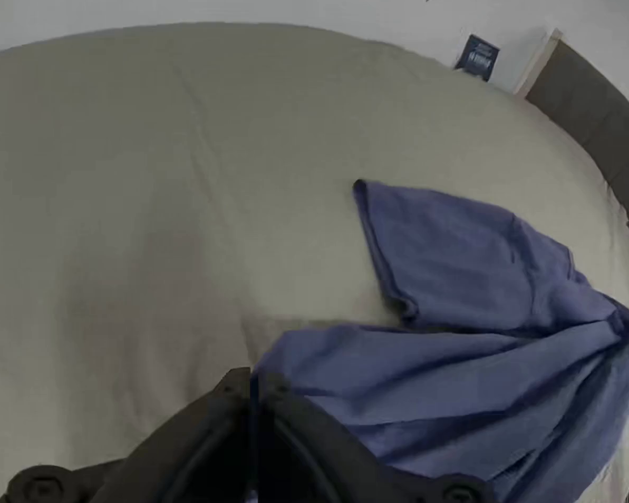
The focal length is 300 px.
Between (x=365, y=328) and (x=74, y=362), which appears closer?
(x=74, y=362)

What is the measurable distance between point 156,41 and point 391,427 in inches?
23.12

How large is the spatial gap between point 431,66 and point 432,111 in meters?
0.338

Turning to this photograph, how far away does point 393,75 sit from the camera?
1.676 feet

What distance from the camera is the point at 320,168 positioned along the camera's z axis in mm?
282

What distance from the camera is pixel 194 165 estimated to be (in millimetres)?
237

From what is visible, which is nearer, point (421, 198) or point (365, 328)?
point (365, 328)

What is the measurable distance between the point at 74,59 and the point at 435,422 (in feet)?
2.053

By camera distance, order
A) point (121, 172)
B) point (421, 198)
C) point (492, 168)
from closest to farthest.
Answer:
point (121, 172)
point (421, 198)
point (492, 168)

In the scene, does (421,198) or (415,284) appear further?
(421,198)

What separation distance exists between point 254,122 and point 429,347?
26.7 cm

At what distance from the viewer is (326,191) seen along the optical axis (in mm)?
268

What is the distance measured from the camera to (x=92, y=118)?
0.761 ft

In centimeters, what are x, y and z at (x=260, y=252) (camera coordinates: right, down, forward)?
(-3.9, 0.0, 21.3)

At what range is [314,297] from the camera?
209 mm

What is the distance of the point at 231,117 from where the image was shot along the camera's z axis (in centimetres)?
28.7

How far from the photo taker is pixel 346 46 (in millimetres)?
545

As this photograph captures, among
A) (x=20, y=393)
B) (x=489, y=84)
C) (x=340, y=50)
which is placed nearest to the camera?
(x=20, y=393)

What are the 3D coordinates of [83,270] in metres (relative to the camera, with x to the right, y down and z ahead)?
(-0.154, 0.014, 0.159)

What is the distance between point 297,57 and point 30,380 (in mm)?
537

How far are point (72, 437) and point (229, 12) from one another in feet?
2.669

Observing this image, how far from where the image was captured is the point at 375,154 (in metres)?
0.326

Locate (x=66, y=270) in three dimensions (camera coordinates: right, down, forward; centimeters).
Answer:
(-16.7, 1.4, 15.4)
